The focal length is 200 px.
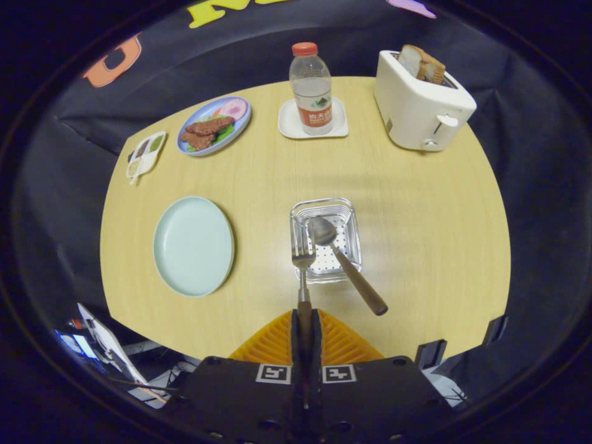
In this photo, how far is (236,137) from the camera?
393 mm

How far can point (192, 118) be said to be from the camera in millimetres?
410

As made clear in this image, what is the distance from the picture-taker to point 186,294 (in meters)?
0.307

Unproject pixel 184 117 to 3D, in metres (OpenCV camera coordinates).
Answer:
(-0.349, -0.369, 0.454)

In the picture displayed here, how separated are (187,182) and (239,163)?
0.137 meters

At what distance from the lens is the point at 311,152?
352 mm

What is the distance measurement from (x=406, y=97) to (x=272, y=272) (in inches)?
14.87

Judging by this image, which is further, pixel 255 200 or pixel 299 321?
pixel 255 200

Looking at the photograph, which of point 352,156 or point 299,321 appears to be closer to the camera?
point 299,321

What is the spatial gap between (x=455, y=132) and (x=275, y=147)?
33.8cm

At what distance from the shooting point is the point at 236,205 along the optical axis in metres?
0.358

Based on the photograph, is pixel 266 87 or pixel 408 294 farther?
pixel 266 87

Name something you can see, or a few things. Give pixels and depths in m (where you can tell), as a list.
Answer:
- wire cutlery holder [346, 239]
- white coaster [290, 123]: 0.370 m
- fork [303, 271]

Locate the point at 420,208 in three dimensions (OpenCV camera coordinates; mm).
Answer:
(216, -28, 296)

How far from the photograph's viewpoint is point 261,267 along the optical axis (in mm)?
328

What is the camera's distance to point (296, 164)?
35.2 centimetres

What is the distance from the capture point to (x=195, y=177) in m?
0.392

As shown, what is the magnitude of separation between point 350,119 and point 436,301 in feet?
1.441
